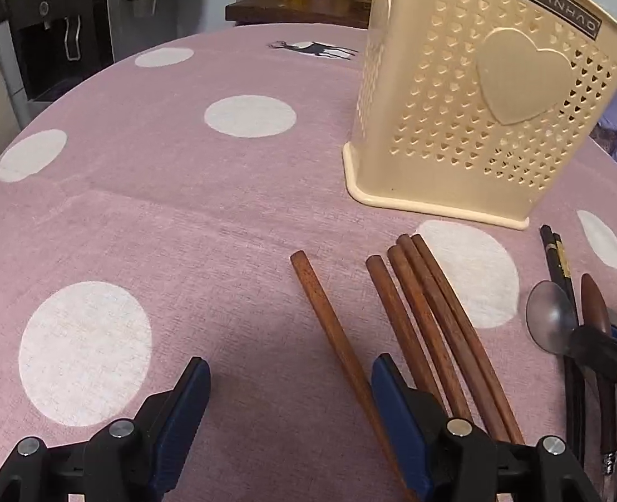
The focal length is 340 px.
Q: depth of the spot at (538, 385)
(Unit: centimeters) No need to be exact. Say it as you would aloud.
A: thirteen centimetres
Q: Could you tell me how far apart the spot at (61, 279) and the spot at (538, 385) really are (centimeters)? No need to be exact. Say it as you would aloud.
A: twenty-four centimetres
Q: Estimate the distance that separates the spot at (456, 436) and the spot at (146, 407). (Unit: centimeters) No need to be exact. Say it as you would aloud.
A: eight centimetres
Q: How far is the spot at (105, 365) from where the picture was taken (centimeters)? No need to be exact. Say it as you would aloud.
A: eleven centimetres
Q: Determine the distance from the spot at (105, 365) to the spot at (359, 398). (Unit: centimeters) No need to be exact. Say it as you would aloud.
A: ten centimetres
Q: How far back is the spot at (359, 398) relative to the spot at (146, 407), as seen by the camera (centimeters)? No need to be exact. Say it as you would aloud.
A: four centimetres
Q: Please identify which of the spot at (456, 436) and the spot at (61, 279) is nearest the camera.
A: the spot at (456, 436)
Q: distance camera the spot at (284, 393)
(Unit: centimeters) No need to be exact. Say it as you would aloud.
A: twelve centimetres
